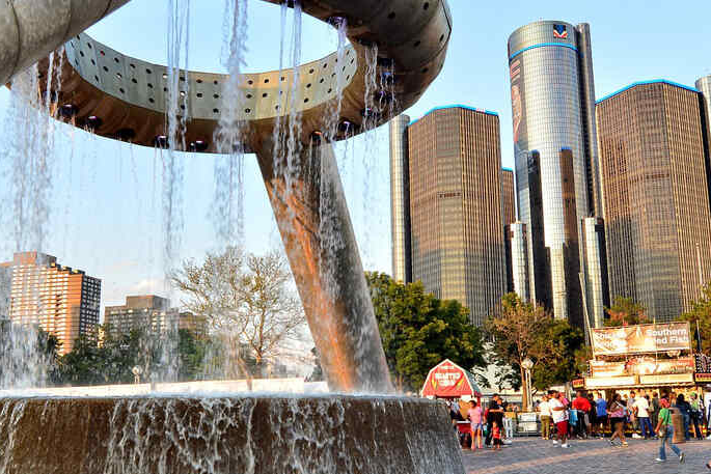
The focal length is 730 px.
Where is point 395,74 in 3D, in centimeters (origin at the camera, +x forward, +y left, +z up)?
(879, -48, 191)

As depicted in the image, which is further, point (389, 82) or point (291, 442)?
point (389, 82)

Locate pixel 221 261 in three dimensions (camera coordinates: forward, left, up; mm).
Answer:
(19160, 3522, -676)

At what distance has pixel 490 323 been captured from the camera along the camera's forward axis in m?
71.6

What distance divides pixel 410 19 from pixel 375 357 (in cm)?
569

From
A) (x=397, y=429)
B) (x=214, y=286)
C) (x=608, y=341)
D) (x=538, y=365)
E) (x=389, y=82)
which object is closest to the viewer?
(x=397, y=429)

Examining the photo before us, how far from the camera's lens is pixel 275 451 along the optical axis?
4.66 m

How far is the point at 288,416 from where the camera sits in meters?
4.77

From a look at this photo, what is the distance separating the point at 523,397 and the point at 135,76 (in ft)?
149

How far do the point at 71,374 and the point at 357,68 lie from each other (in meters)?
57.6

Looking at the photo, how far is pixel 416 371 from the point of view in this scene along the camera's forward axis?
5191 cm

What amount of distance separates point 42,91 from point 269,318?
1779 centimetres

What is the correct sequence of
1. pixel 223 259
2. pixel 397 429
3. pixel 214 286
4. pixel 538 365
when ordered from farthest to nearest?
1. pixel 538 365
2. pixel 214 286
3. pixel 223 259
4. pixel 397 429

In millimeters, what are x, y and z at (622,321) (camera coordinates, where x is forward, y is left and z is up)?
(73441, -26660, -8503)

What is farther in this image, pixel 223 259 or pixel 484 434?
pixel 484 434

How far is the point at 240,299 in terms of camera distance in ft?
83.7

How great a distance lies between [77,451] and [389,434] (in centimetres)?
215

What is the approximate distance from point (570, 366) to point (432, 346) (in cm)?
2203

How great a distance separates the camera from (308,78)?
34.7 ft

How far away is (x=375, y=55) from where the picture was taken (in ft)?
27.5

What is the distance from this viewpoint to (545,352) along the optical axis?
6733cm

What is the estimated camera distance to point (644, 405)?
26.2 m

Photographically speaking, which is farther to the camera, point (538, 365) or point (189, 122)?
point (538, 365)
